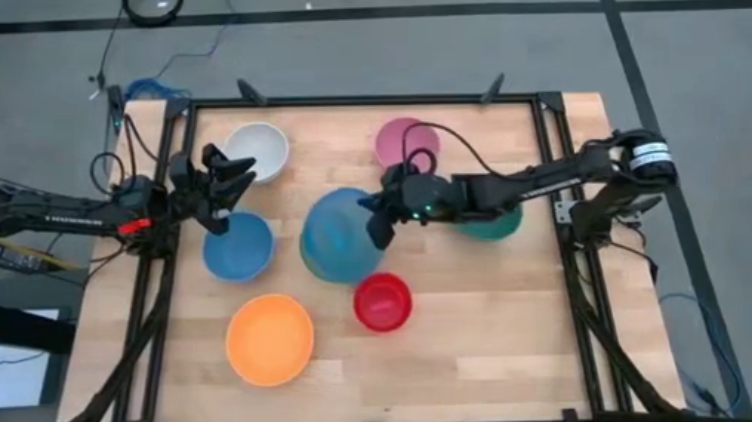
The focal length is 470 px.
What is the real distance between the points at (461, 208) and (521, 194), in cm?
9.8
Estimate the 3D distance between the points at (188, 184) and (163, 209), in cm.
8.2
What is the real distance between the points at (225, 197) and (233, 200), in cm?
1.3
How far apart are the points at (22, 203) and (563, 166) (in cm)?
87.1
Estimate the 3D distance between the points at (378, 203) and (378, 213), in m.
0.034
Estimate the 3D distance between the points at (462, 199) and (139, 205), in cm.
53.1
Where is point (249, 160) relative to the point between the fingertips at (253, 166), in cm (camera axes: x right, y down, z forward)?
-1.0, -1.1, 1.1
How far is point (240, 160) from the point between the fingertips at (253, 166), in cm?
3.2
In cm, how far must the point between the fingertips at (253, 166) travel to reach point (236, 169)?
4.6
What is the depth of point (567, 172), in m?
0.701
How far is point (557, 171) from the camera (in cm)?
71.3
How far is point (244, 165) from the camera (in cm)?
84.3
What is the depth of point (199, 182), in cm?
82.0
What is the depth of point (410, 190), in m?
0.767
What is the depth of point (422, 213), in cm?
83.3
